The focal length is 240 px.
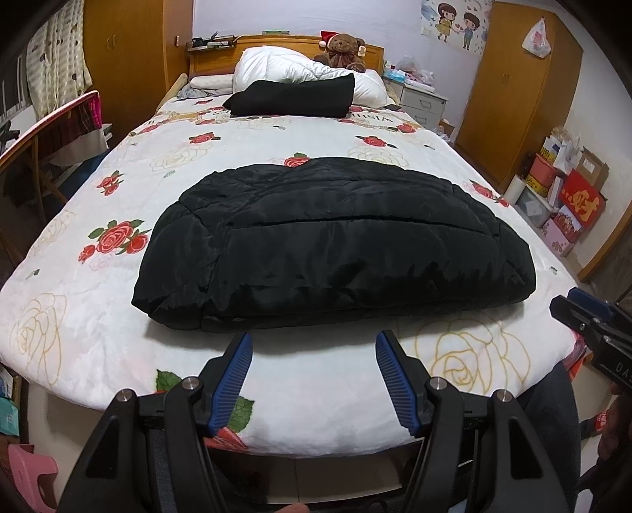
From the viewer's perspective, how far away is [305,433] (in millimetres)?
167

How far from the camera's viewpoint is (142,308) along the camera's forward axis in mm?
179

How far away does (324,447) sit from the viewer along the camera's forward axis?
164mm

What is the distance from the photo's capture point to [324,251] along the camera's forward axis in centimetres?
18.8

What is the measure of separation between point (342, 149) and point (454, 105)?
6.593ft

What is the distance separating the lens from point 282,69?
3.014 feet

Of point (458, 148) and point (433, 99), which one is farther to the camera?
point (458, 148)

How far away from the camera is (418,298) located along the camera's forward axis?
0.647 feet

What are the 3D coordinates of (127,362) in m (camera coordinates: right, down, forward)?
(-0.179, 0.089, 0.173)

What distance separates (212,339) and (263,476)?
49.8cm

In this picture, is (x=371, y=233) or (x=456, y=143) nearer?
(x=371, y=233)

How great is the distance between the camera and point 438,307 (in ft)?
0.693

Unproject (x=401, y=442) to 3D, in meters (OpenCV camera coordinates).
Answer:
(0.081, 0.156, 0.169)

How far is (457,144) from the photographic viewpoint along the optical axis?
1905 mm

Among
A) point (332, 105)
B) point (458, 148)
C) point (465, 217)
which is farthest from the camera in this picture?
point (458, 148)

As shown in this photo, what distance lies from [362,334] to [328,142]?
0.644 m

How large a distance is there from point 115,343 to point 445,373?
0.338 m
